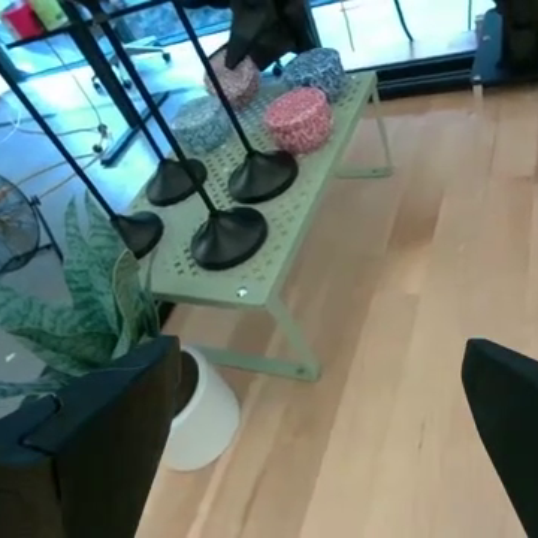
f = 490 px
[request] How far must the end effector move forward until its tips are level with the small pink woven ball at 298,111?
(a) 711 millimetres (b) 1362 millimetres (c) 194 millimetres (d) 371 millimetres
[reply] d
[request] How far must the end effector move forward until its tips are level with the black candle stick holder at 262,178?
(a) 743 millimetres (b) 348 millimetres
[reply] b
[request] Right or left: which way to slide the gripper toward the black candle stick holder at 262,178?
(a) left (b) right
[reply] a
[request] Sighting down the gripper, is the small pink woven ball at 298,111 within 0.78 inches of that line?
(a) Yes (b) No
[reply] b
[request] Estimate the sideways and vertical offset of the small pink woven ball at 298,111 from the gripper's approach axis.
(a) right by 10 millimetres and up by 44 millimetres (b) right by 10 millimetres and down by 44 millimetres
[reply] a
